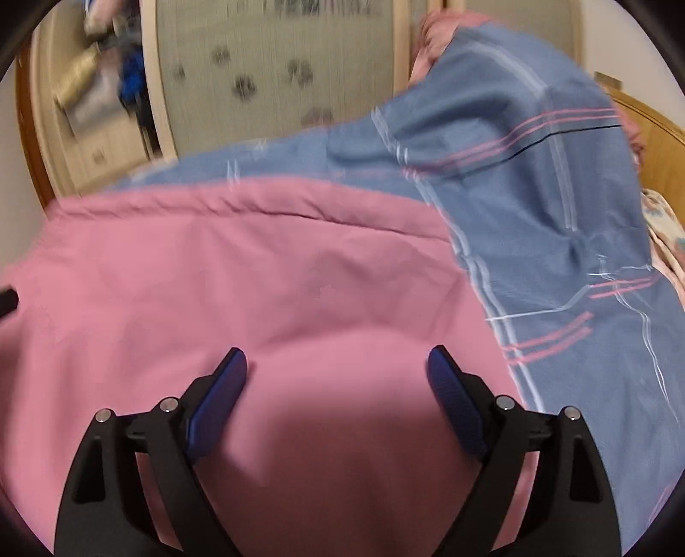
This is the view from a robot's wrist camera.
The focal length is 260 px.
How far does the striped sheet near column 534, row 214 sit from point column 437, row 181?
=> Best guess: 17.1 centimetres.
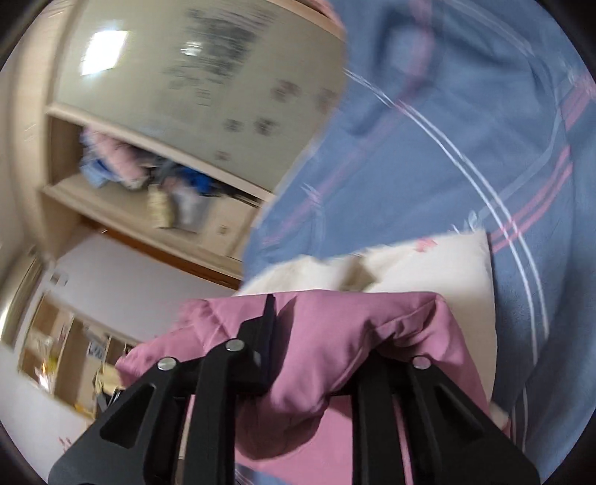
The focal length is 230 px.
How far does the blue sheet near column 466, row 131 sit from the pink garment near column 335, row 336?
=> Best guess: 31.3 centimetres.
